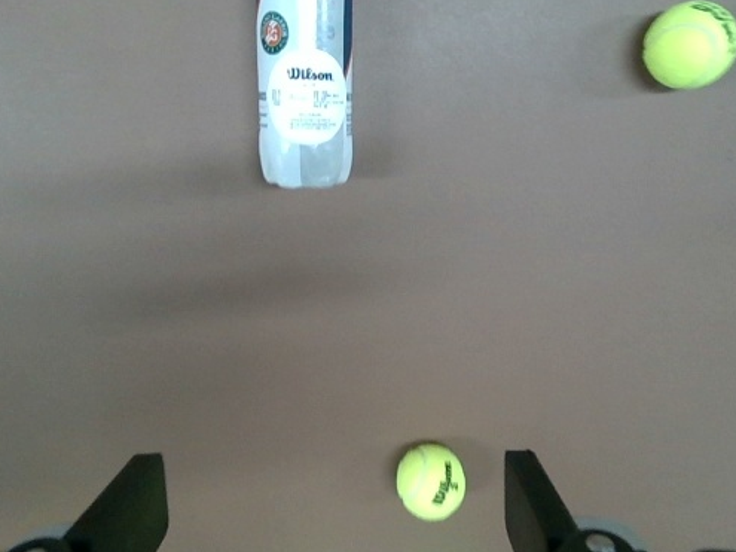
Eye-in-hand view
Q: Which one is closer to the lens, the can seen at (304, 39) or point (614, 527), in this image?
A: the can seen at (304, 39)
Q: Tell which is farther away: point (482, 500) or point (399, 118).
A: point (482, 500)
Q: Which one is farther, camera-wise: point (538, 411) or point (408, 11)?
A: point (538, 411)
